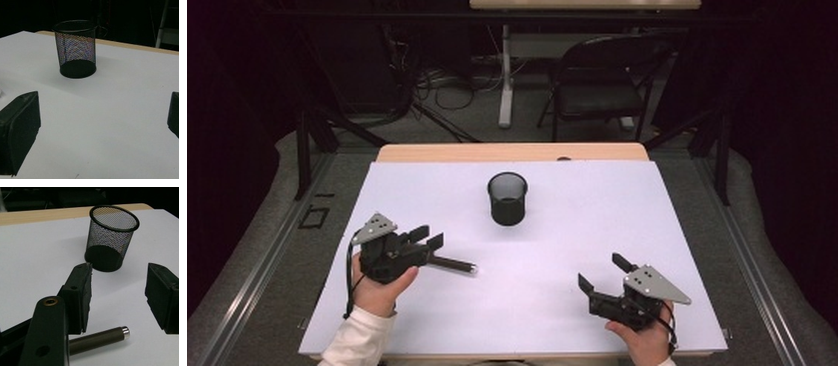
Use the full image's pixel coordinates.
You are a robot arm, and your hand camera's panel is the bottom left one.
From the viewpoint of this photo, the surface at x=124, y=306 is 0.272 m away.
Of the surface at x=16, y=277 and the pen @ x=100, y=338, nearest the camera position is the pen @ x=100, y=338.
Compared with the surface at x=52, y=249, the surface at x=161, y=234 is farther from the lens by 0.121 m.
The surface at x=95, y=207 appears at a camera distance of 0.293 m.
The segment joining the surface at x=107, y=255 and the pen @ x=100, y=338 has a length of 0.149 m.
The z-distance from the camera to the surface at x=118, y=238 is 0.269 m.
